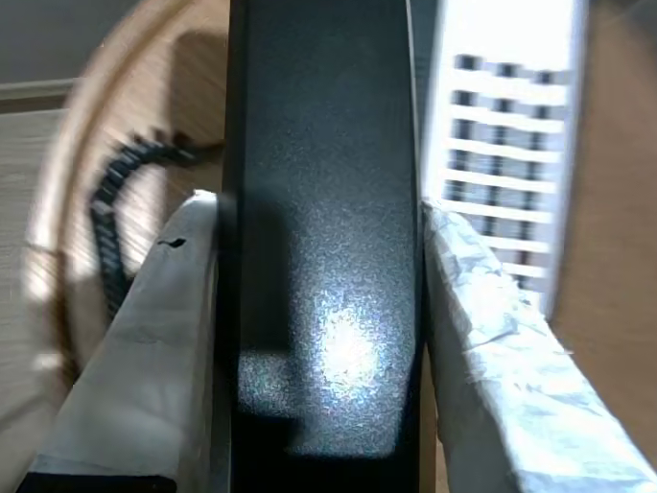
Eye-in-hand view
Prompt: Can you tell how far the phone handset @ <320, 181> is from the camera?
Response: about 10.4 cm

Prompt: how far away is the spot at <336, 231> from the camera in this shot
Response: about 10.2 cm

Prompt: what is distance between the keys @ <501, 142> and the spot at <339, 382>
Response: about 26.1 cm

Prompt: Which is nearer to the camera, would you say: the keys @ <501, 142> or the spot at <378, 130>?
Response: the spot at <378, 130>

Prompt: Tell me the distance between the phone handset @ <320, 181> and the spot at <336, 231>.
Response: about 0.9 cm

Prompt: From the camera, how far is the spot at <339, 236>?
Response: about 10.2 cm

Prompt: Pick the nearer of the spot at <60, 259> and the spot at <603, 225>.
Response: the spot at <60, 259>

